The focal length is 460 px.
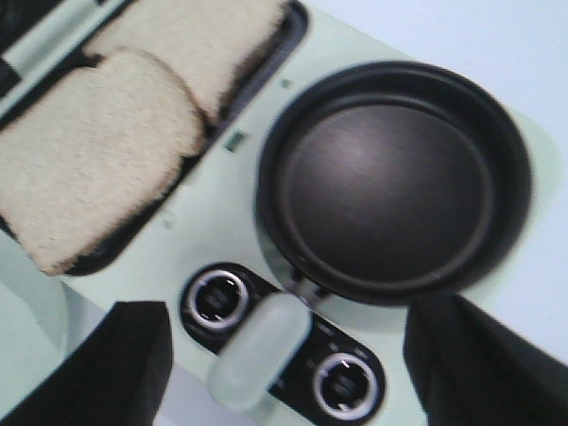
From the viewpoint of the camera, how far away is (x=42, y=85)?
33.2cm

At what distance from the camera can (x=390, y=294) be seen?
0.271 metres

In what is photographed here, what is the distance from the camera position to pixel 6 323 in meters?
0.326

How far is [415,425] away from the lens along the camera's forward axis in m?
0.256

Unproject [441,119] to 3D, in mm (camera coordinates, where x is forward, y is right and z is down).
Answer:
(315, 106, -63)

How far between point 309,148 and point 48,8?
21.1cm

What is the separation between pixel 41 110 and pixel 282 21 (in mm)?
177

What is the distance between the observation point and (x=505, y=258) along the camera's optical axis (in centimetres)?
26.9

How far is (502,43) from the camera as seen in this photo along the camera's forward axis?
40.6cm

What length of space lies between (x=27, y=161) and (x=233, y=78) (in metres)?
0.142

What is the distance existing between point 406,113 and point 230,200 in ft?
0.441

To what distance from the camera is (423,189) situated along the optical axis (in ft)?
0.997

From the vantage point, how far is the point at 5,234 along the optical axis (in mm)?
294

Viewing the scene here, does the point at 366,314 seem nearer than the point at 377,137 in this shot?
Yes

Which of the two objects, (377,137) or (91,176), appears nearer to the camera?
(91,176)

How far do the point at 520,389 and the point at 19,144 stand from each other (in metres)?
0.306

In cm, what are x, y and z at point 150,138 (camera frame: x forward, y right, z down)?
(28.9, -8.3, -4.7)

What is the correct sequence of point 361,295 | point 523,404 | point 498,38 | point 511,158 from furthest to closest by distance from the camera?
point 498,38
point 511,158
point 361,295
point 523,404

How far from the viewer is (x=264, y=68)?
13.04 inches

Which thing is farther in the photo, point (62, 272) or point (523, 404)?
point (62, 272)

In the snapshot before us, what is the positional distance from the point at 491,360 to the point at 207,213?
225 millimetres

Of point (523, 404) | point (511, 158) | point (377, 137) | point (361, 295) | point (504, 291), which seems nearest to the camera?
point (523, 404)

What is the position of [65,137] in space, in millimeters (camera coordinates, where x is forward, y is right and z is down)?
(293, -138, -48)
